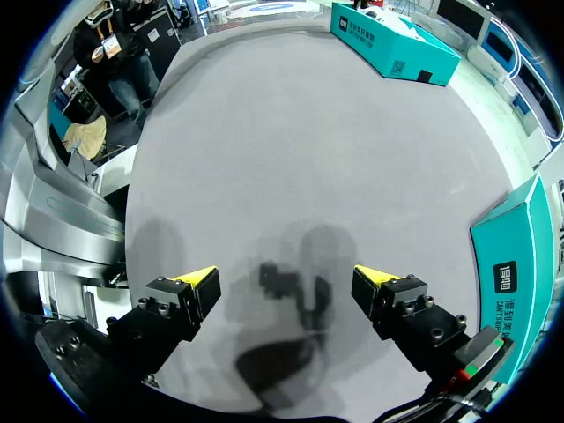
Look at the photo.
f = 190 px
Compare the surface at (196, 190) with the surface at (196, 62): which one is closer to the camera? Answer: The surface at (196, 190).
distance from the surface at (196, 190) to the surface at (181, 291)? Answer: 22.9 centimeters.
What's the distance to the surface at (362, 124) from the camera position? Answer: 29.2 centimeters.
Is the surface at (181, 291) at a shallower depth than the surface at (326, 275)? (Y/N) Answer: Y.
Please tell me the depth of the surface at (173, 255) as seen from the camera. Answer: 23.3 centimeters.
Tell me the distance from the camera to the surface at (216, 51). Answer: 45.1 centimeters.
